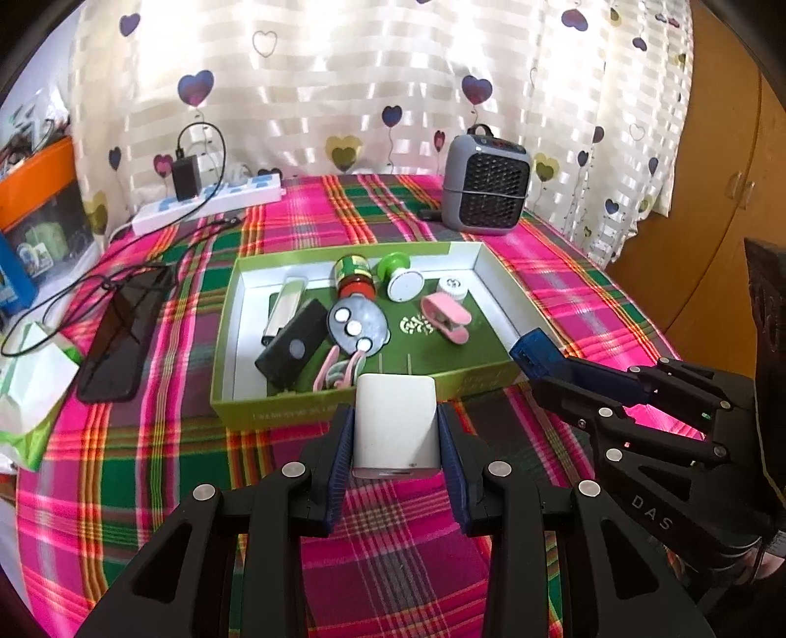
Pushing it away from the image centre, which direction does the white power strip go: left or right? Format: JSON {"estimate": "left"}
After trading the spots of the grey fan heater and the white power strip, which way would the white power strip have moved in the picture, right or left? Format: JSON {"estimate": "right"}
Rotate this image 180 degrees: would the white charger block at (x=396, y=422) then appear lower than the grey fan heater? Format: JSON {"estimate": "no"}
